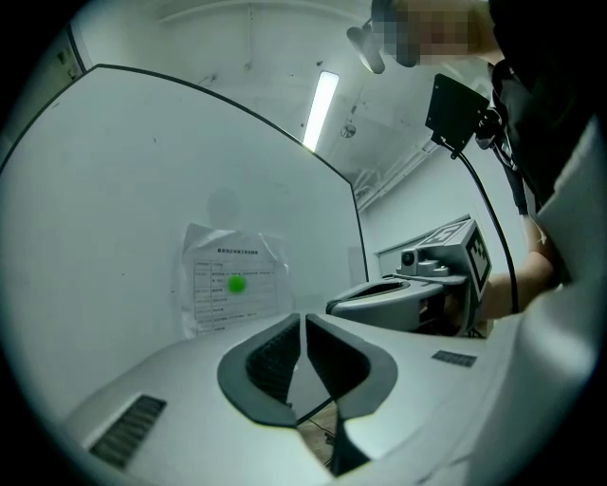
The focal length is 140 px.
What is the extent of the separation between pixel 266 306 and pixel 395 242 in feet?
9.980

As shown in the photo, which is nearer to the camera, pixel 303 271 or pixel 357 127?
pixel 303 271

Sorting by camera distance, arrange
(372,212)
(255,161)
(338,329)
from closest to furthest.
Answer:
1. (338,329)
2. (255,161)
3. (372,212)

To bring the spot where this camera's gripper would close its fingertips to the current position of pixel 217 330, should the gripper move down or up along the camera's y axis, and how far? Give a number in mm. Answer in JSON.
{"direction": "down", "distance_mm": 87}

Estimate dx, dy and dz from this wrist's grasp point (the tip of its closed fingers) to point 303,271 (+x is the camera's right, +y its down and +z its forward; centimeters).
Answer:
(-0.9, 1.9, 23.4)

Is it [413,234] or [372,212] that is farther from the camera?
[372,212]

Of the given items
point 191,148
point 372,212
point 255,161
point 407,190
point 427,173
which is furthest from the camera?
point 372,212

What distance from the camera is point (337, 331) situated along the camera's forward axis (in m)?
0.076

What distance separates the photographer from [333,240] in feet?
1.536

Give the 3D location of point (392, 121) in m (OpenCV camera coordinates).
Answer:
(1.465, -1.986, 1.713)

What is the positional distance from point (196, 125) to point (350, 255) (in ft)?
1.968

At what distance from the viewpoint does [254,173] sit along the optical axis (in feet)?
1.022

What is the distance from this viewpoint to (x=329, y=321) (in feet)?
0.296

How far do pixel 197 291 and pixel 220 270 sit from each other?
50 mm

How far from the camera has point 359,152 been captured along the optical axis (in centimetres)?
235.1

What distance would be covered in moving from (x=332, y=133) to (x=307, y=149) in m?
2.127

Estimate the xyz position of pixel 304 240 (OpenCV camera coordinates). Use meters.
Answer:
(0.004, -0.004, 0.375)

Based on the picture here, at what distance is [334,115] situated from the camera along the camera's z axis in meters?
1.695

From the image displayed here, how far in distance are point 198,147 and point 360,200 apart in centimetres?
334.5

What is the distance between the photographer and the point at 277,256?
302mm

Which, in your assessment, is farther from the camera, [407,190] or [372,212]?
[372,212]

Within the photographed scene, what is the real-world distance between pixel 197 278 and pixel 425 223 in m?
2.881

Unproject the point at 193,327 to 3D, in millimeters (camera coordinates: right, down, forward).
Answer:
(-163, 126, 164)

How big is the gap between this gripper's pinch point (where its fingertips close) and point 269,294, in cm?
18.2

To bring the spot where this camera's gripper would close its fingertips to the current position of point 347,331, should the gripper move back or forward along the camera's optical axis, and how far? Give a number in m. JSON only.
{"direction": "back", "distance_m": 0.036}

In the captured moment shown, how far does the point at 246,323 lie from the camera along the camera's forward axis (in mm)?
221

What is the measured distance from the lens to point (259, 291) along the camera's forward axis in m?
0.255
